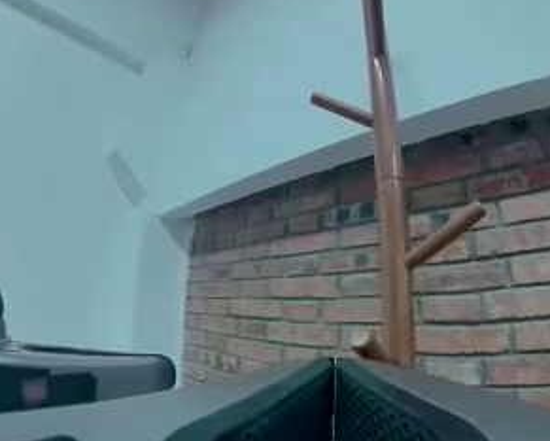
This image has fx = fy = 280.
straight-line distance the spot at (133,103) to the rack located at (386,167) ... 1312mm.
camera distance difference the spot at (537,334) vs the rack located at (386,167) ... 44mm.
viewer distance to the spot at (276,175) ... 747mm.
